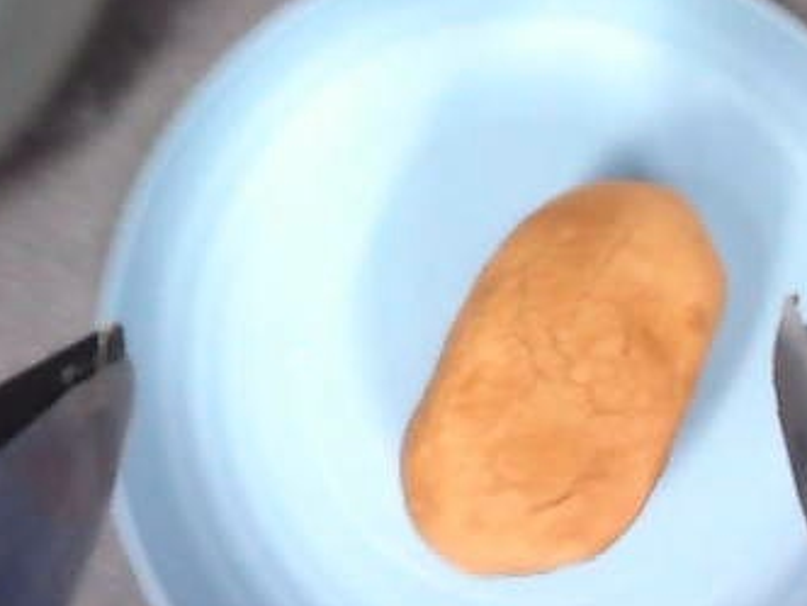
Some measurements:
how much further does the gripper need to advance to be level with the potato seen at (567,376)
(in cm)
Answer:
6.8 cm
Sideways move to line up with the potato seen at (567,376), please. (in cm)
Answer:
right 2.1 cm
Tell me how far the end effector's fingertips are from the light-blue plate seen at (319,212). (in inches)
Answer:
6.0 in
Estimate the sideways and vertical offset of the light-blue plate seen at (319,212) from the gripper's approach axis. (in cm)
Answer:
left 3.6 cm, down 4.6 cm
